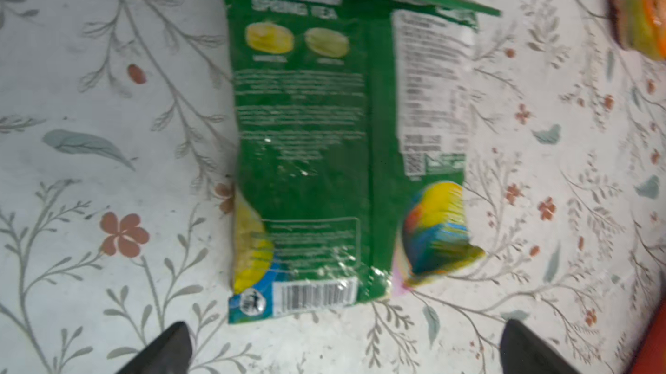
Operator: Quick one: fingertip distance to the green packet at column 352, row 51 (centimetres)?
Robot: 10.3 cm
